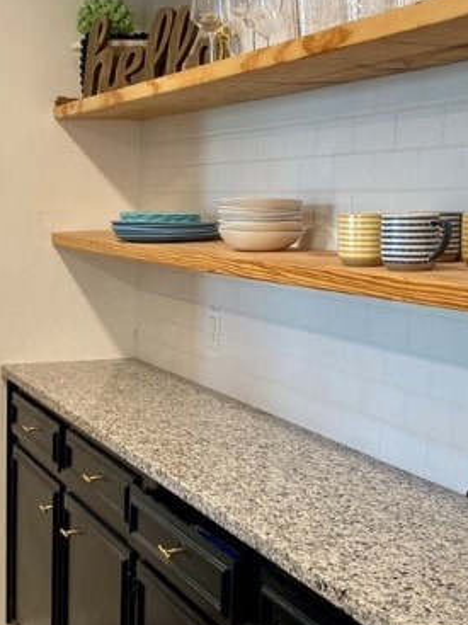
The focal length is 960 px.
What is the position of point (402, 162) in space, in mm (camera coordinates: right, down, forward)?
(368, -326, 2079)

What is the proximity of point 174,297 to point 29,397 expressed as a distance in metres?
0.58

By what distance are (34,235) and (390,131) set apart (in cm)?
166

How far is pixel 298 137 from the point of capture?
98.5 inches

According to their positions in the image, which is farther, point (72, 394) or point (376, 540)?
point (72, 394)

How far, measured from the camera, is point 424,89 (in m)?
2.01

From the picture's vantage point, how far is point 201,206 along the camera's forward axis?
308cm

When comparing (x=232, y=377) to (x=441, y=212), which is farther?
(x=232, y=377)

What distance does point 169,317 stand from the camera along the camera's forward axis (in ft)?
10.9

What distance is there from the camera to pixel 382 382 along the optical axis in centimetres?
217

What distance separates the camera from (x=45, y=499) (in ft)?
9.70

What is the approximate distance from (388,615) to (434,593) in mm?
123

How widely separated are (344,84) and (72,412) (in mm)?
1133

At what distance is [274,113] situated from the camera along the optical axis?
2.62 m

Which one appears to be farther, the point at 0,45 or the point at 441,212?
the point at 0,45

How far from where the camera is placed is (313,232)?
7.90 feet

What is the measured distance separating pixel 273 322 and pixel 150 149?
112 cm

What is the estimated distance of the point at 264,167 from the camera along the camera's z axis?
268 cm

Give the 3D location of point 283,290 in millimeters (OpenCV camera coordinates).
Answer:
(135, -60, 2599)

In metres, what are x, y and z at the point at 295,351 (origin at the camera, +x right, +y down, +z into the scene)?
(0.16, 0.10, 2.53)

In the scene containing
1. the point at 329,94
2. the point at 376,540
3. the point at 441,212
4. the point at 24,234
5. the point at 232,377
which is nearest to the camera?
the point at 376,540

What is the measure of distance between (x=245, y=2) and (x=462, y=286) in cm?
110

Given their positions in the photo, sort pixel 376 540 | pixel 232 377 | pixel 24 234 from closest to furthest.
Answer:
pixel 376 540 → pixel 232 377 → pixel 24 234
